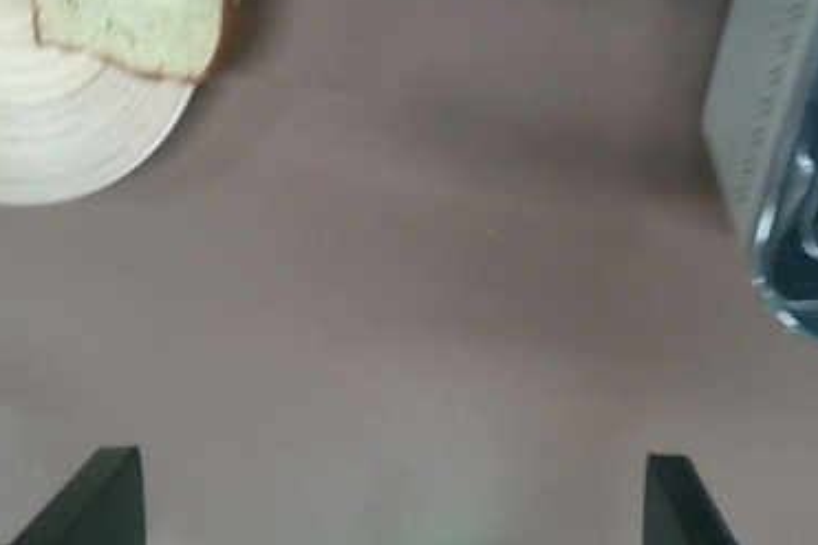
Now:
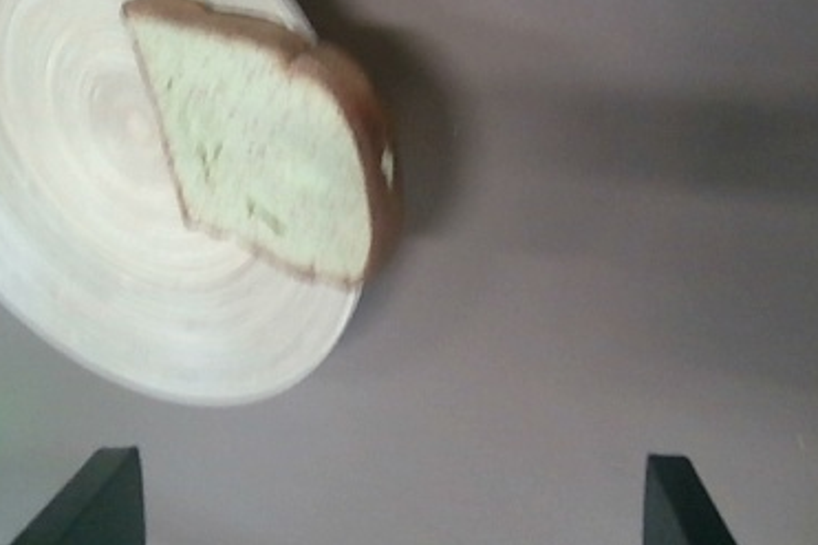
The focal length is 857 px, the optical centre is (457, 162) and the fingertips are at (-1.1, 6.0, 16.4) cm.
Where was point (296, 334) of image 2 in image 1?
[125, 138]
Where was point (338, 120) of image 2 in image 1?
out of view
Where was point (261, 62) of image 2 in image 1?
out of view
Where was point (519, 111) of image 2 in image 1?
out of view
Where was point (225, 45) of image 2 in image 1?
out of view
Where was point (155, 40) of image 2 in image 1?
out of view
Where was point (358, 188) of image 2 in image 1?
[215, 0]
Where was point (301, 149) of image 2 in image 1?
out of view
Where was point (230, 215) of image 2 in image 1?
[87, 32]
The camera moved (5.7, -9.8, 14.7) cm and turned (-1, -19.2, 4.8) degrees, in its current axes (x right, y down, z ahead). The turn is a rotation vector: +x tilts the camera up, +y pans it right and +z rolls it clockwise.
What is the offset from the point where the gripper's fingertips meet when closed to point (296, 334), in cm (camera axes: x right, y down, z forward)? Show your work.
Same point in image 1: (125, 138)
Lens distortion: small
Corrected for the turn = (125, 138) rotated by (1, 19.2, -4.8) degrees = (426, 139)
Disparity in y = 139 - 334 = -195 px
Pixels from centre = 139 - 162 = -23 px
Depth = (focal length · move down - pixels from centre · move ahead) / disparity = (857 · (-9.8) - (-23) · 14.7) / (-195) = (-8398.6 - (-338.1)) / (-195) = -8060.5 / (-195) = 41.3 cm
Right of the camera = (x - centre x) · depth / focal length = (296 - 457) · 41.3 / 857 = -7.8 cm
Down from the camera = (y - centre y) · depth / focal length = (334 - 162) · 41.3 / 857 = 8.3 cm
From the fingertips = (right, down, depth) - fingertips = (-7.8, 8.3, 41.3) - (-1.1, 6.0, 16.4) = (-6.7, 2.3, 24.9) cm
Between the fingers? no
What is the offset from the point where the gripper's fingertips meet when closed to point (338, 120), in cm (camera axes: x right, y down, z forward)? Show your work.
Same point in image 1: out of view, so can't triangulate
Depth by eye ≈ 31.0 cm
Right of the camera = (x - centre x) · depth / focal length = (338 - 457) · 31.0 / 857 = -4.3 cm
Down from the camera = (y - centre y) · depth / focal length = (120 - 162) · 31.0 / 857 = -1.5 cm
From the fingertips = (right, down, depth) - fingertips = (-4.3, -1.5, 31.0) - (-1.1, 6.0, 16.4) = (-3.2, -7.5, 14.6) cm
Between the fingers? no
